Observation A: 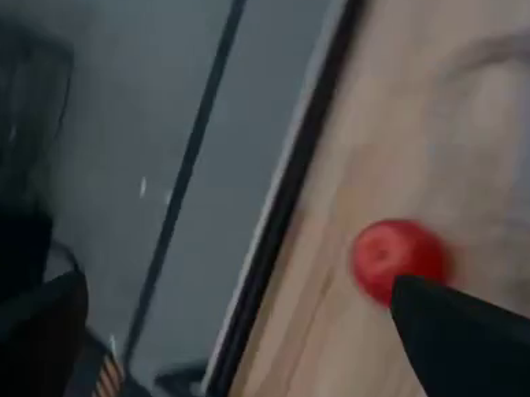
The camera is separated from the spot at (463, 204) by 410 millimetres.
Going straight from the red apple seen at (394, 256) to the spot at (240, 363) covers 243 millimetres.
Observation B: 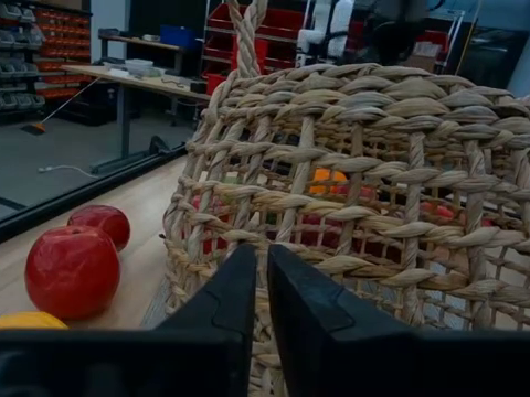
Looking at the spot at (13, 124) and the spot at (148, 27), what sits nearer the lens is the spot at (13, 124).
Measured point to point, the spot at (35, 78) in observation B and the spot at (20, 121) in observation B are 448 millimetres apart.
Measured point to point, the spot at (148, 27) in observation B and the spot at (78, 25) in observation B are 988 millimetres apart.
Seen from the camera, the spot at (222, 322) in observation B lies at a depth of 60 millimetres.
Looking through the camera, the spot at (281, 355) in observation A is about 485 millimetres away.
